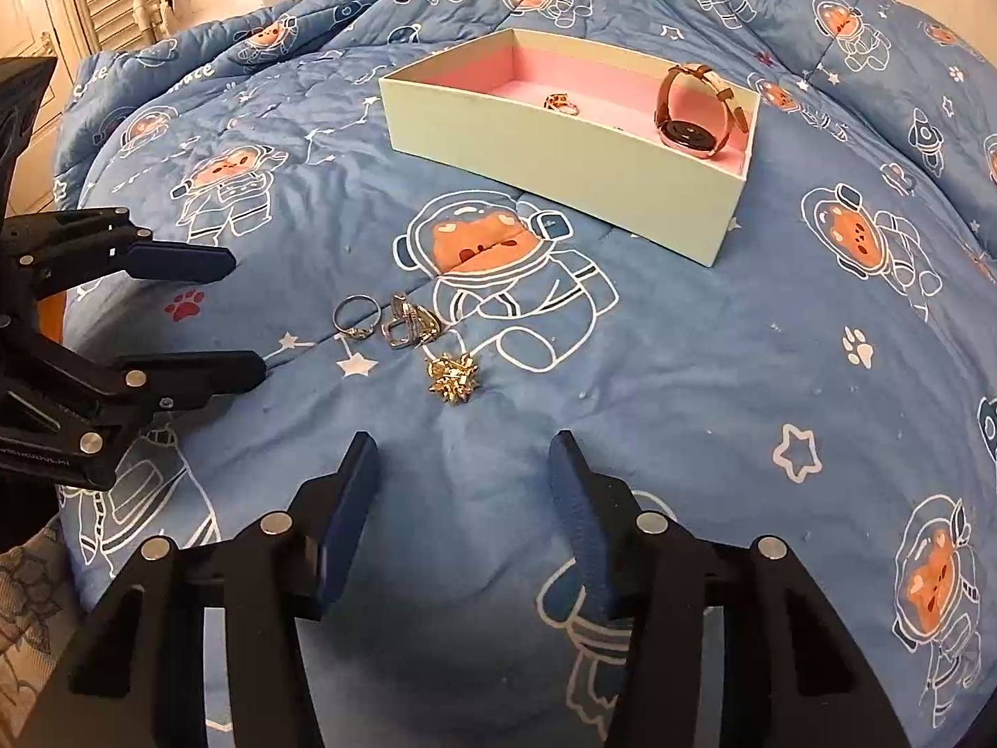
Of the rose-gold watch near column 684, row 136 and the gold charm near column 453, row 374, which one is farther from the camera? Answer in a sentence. Looking at the gold charm near column 453, row 374 and the rose-gold watch near column 684, row 136, the one further back is the rose-gold watch.
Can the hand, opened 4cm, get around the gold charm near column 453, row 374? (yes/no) Yes
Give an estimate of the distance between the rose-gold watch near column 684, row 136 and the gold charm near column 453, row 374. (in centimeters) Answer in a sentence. From the rose-gold watch near column 684, row 136 to the gold charm near column 453, row 374 it is 22.5cm.
